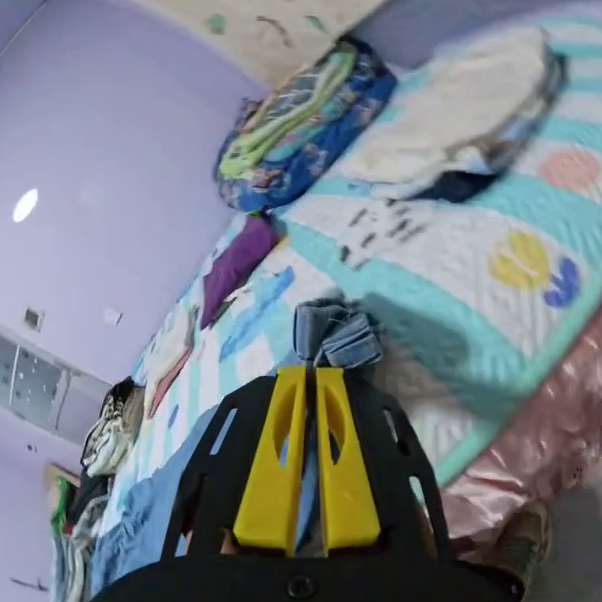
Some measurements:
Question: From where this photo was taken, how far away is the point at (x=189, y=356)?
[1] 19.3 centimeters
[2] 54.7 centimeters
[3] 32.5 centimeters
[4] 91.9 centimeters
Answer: 4

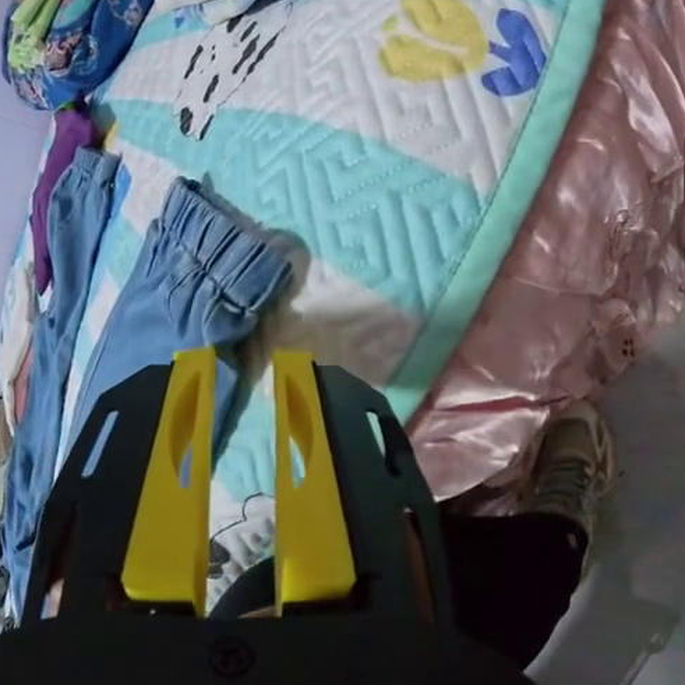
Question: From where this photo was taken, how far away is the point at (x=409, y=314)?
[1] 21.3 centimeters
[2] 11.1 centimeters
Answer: 1

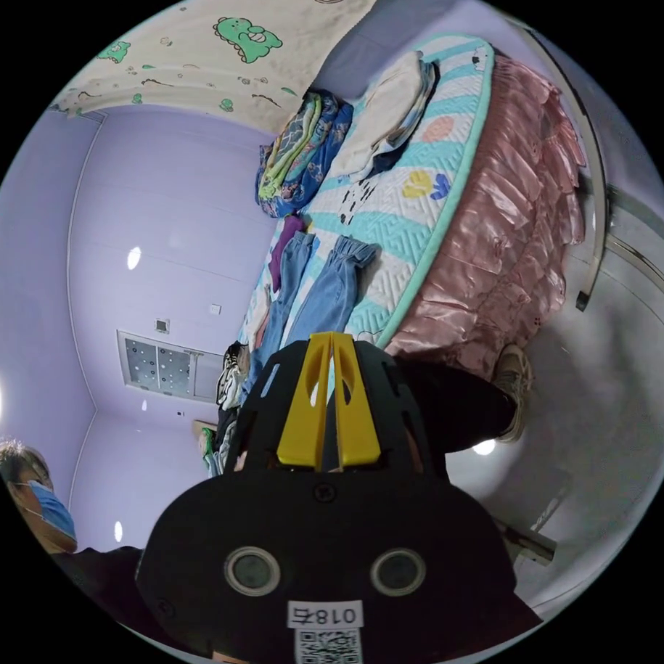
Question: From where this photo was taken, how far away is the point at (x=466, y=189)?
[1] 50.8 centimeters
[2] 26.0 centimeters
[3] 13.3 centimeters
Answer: 2

